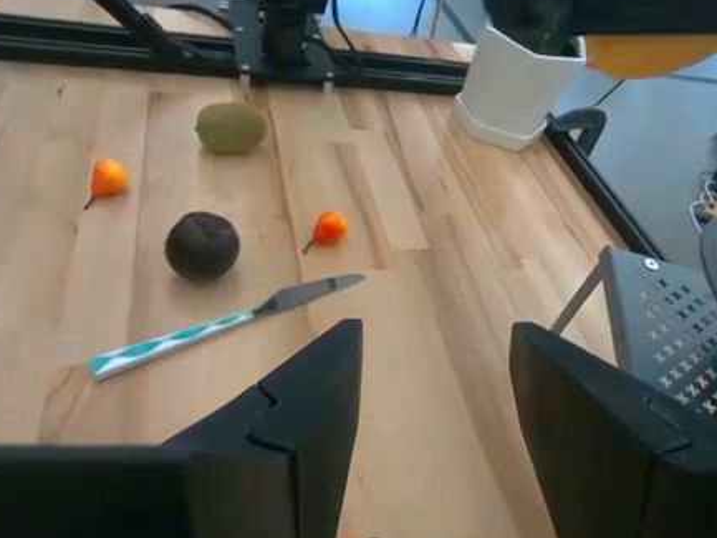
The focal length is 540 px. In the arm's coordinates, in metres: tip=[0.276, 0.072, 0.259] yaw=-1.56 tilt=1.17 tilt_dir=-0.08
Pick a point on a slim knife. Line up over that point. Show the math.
Slim knife: at (115, 361)
Spot straight below the gripper: below the picture
Gap right in the picture ≈ -0.155 m
Gap up in the picture ≈ 0.149 m
Picture right, in the arm's axes = (cos(yaw), sin(yaw)) = (cos(-1.56), sin(-1.56)) = (0.011, -1.000)
Picture up, in the arm's axes = (-sin(yaw), cos(yaw)) = (1.000, 0.011)
Move = gap right × picture right + gap up × picture up = -0.155 × (0.011, -1.000) + 0.149 × (1.000, 0.011) = (0.147, 0.157) m
New position = tip + move = (0.276, 0.072) + (0.147, 0.157) = (0.423, 0.229) m
Length of the move = √(0.147² + 0.157²) = 0.215 m
Lined up before moving (within 0.02 m)? 0.215 ≥ 0.02, so no
